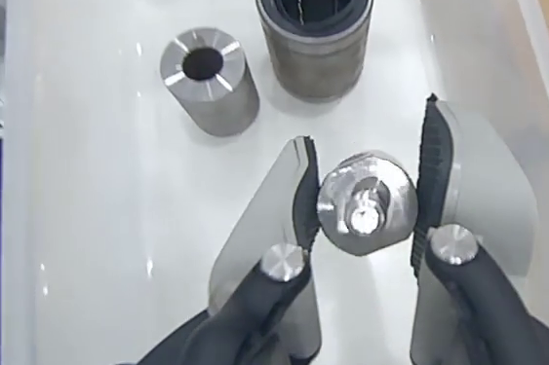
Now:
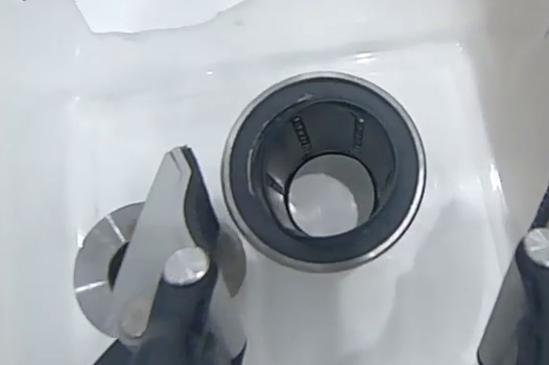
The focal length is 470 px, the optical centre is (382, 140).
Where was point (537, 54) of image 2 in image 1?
out of view
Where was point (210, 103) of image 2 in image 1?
[234, 2]
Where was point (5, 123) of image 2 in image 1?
[89, 12]
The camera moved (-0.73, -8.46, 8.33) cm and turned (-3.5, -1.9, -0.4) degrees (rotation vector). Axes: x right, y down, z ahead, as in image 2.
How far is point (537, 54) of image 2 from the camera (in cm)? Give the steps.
Match in image 1: out of view, so can't triangulate
Estimated depth ≈ 15.5 cm
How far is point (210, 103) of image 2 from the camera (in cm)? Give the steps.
Match in image 1: (234, 2)
Lens distortion: small
Corrected for the turn = (234, 2) rotated by (3.5, 1.9, 0.4) degrees = (249, -29)
Parallax in y = -29 - 103 = -132 px
Pixels from centre = -29 - 140 = -169 px
Depth = (focal length · move down - pixels from centre · move ahead) / parallax = (470 · (-8.46) - (-169) · 8.33) / (-132) = (-3976.2 - (-1407.77)) / (-132) = -2568.43 / (-132) = 19.5 cm
